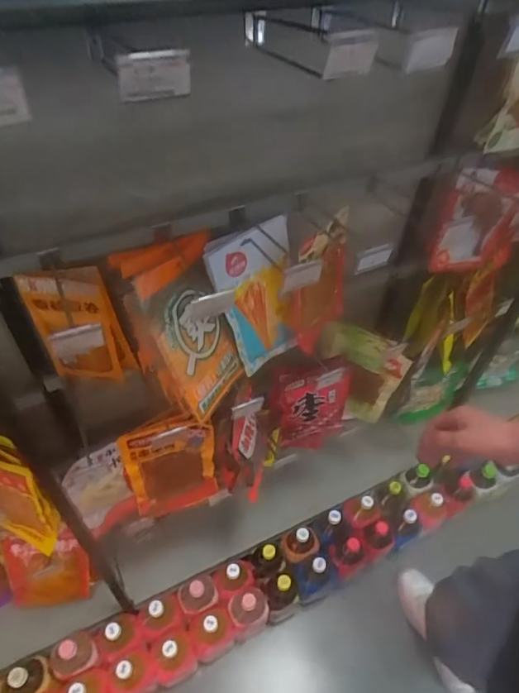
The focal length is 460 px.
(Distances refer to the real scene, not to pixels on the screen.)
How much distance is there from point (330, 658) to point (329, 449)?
0.538 metres

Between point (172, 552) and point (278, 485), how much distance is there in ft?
1.039

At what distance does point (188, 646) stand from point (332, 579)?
14.27 inches

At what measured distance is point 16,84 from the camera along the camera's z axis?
13.53 inches

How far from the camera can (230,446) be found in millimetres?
869

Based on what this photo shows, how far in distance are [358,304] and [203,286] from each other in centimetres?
53.5

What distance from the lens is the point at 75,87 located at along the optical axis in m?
0.606

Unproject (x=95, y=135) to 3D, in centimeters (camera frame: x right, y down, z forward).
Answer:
(-24.4, -31.4, 69.1)

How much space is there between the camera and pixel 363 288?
1138 mm

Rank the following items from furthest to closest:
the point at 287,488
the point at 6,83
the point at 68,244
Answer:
the point at 287,488, the point at 68,244, the point at 6,83

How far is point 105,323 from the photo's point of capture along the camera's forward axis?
728 millimetres

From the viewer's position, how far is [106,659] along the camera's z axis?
993 millimetres

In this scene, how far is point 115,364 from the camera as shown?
0.799 meters

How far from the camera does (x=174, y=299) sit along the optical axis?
723 millimetres

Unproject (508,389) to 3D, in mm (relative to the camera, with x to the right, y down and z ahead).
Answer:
(874, 149, 1631)

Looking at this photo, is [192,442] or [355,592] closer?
[192,442]

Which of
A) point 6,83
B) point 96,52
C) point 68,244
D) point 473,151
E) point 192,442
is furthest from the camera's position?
point 473,151

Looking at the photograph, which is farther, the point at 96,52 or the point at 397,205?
the point at 397,205

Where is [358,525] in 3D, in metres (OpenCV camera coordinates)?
(0.251, 0.455, 1.183)

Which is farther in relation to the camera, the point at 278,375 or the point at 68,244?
the point at 278,375

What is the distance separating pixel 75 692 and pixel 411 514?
0.828 metres

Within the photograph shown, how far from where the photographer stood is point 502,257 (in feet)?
3.760

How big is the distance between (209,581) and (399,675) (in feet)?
1.648
